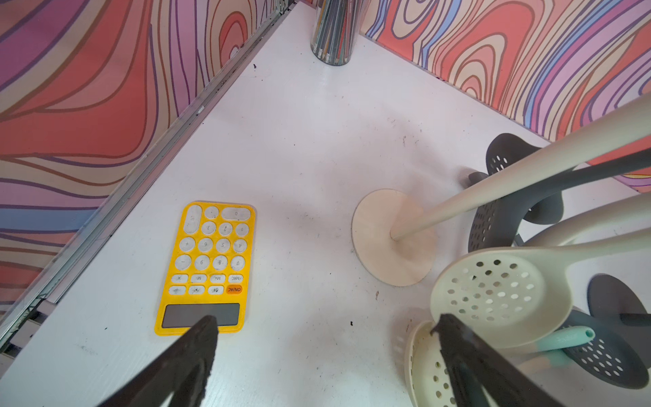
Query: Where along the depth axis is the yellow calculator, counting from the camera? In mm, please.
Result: 261
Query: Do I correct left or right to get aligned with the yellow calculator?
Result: left
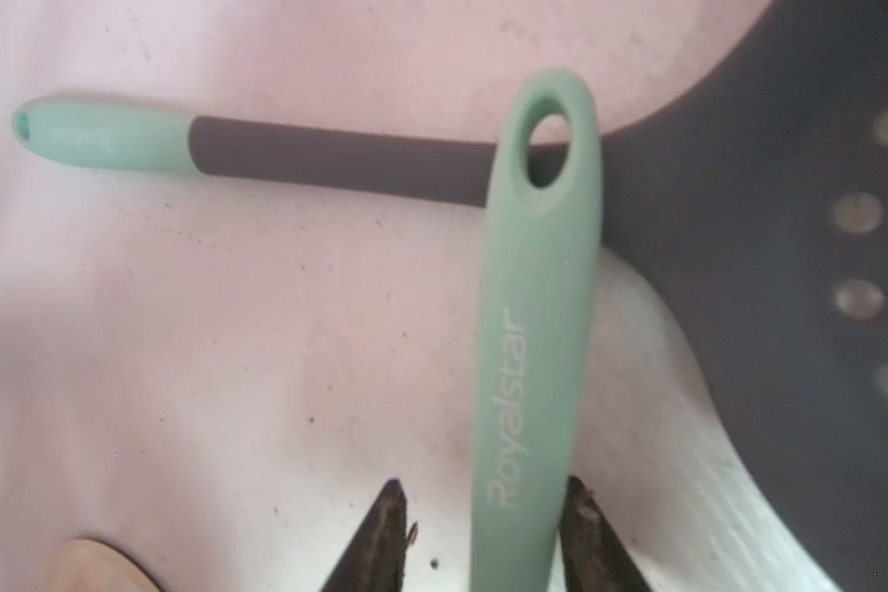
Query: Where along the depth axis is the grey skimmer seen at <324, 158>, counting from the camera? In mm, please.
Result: 111
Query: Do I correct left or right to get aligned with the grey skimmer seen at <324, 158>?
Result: left
